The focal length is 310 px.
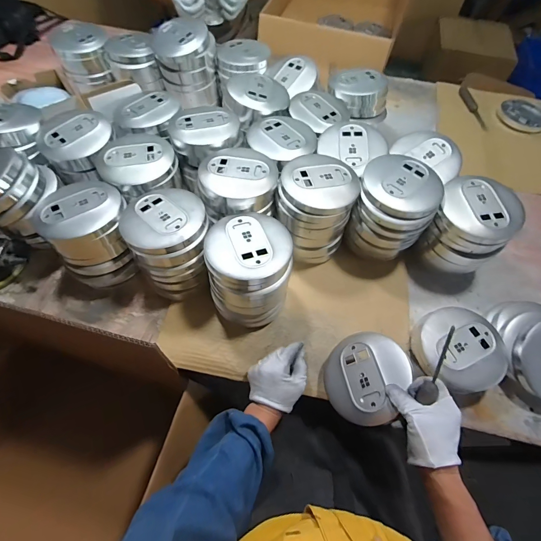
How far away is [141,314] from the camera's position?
0.588m

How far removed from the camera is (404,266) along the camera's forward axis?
0.650 metres

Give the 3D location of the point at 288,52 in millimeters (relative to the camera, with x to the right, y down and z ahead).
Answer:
(62, -737, 1062)

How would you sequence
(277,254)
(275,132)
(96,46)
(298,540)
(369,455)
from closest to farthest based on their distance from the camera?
1. (298,540)
2. (277,254)
3. (369,455)
4. (275,132)
5. (96,46)

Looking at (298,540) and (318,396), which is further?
(318,396)

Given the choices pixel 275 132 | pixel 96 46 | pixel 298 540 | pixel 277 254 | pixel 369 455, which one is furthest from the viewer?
pixel 96 46

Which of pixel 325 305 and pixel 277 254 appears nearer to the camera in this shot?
pixel 277 254

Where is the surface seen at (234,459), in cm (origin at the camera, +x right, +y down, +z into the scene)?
(-4.7, 24.8, 41.3)

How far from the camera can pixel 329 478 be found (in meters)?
0.474

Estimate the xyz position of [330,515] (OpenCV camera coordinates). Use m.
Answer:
(0.066, 0.268, 0.344)

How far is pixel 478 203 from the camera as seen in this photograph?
0.530 m

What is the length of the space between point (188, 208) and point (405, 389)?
0.425 metres

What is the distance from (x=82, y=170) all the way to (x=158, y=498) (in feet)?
1.910

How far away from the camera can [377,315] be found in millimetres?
608

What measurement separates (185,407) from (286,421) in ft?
0.638

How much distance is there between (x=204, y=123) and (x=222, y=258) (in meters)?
0.298

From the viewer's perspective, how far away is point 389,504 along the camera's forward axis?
488 mm

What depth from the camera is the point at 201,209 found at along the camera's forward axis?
0.522 metres

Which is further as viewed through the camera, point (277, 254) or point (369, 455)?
point (369, 455)

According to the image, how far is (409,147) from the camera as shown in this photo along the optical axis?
0.620 meters

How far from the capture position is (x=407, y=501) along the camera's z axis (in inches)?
19.89

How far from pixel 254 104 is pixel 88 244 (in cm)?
42.3

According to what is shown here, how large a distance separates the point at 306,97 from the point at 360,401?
622 mm
